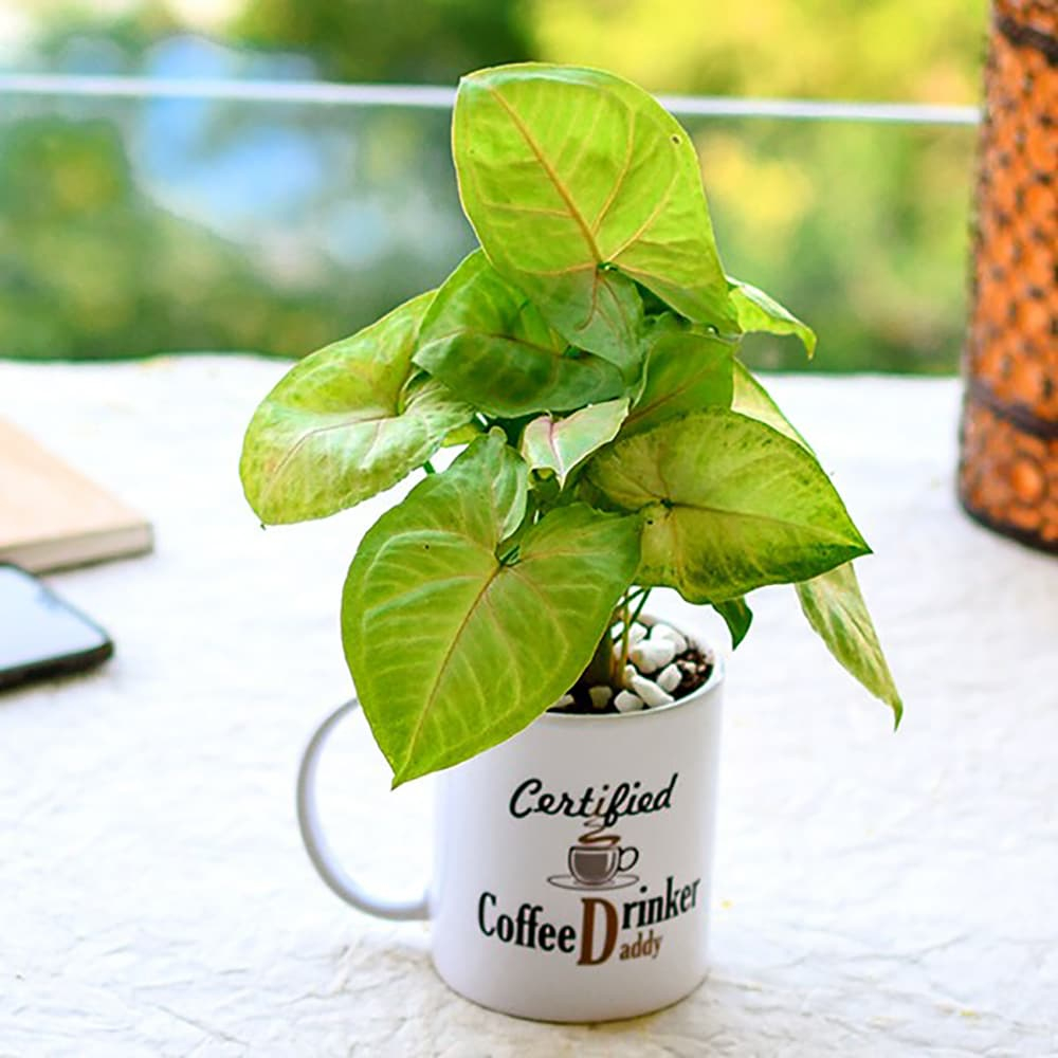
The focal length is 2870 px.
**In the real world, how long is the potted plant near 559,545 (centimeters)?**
about 26.2 centimeters

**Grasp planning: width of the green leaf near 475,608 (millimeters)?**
about 83 millimeters

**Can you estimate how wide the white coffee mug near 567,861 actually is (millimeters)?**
about 89 millimeters

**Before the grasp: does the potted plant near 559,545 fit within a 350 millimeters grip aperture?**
yes

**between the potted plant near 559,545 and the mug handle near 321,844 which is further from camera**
the mug handle

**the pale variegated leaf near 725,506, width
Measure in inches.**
about 2.0 inches

